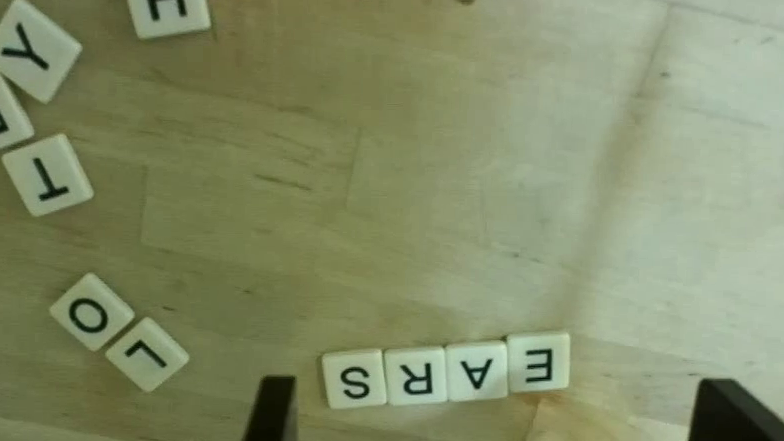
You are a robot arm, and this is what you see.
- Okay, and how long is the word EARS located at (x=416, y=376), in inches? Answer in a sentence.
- The span of the word EARS located at (x=416, y=376) along its longest direction is 3.0 in.
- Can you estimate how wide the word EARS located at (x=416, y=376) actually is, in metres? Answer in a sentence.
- The width of the word EARS located at (x=416, y=376) is 0.018 m.
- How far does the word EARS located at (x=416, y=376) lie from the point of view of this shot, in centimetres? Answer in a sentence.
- Seen from the camera, the word EARS located at (x=416, y=376) lies at a depth of 22.6 cm.
